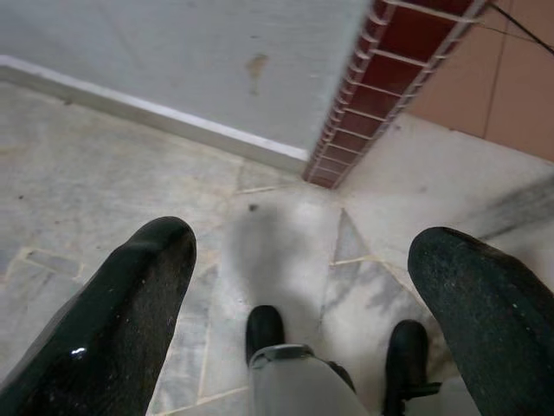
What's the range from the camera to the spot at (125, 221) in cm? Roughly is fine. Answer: 67 centimetres
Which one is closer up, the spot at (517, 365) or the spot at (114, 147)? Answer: the spot at (517, 365)
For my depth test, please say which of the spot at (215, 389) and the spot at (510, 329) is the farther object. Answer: the spot at (215, 389)
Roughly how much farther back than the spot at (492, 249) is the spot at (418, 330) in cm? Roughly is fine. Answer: 56 centimetres
